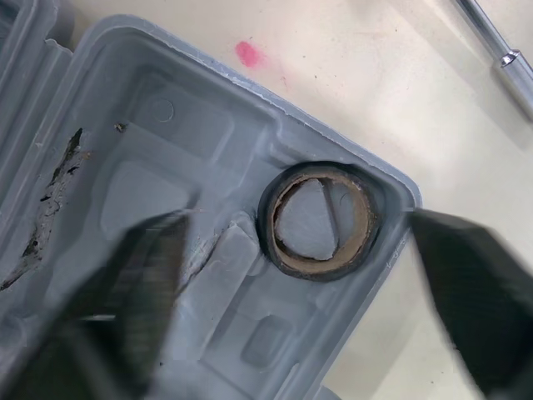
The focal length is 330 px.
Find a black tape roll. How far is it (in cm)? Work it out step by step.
Position in the image: (352, 253)
Edge pixels: (257, 221), (378, 221)
Span in pixels = 378 - 257 = 121 px
Physical span: about 4.2 cm
Depth = focal length * physical span / span in pixels = 330 * 4.2 / 121 = 11.5 cm
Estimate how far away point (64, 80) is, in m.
0.09
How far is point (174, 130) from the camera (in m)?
0.12
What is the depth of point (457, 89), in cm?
12.8
